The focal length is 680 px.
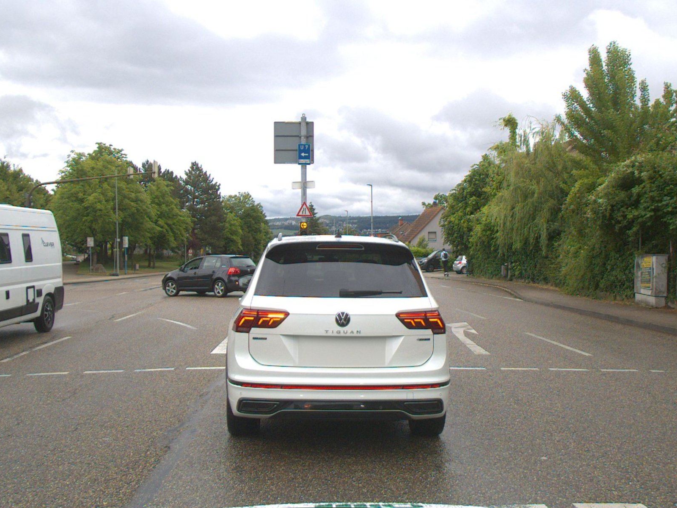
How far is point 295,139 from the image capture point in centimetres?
3415

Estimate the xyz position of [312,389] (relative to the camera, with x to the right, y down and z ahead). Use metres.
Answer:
(-0.18, 0.90, 4.78)

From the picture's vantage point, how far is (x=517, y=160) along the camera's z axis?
32.3 metres

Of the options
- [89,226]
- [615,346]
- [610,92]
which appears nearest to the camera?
[615,346]

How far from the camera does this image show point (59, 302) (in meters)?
14.8

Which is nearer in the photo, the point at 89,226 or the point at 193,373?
the point at 193,373

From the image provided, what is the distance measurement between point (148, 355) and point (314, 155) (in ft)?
81.0

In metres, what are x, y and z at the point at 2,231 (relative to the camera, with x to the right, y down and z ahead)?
(-5.98, -0.38, 12.11)

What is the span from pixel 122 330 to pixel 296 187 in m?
20.9

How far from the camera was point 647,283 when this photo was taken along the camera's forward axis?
19.5 meters

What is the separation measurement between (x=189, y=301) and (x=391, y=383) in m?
17.9

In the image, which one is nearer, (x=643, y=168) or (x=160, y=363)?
(x=160, y=363)

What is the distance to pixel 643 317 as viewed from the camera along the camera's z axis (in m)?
16.4

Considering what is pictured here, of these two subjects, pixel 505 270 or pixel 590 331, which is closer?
pixel 590 331

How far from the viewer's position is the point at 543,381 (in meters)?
8.39

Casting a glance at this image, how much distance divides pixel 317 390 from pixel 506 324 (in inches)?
429

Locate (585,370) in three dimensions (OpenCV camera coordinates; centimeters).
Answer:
(330, 149, 916)

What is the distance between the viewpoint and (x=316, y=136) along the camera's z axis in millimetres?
33689

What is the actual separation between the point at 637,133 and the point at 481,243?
1891 centimetres

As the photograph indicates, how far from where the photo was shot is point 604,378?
28.4 ft

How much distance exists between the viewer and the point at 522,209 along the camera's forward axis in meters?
31.6

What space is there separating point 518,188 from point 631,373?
23.7 meters

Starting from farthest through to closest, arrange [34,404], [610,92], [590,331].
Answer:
[610,92], [590,331], [34,404]
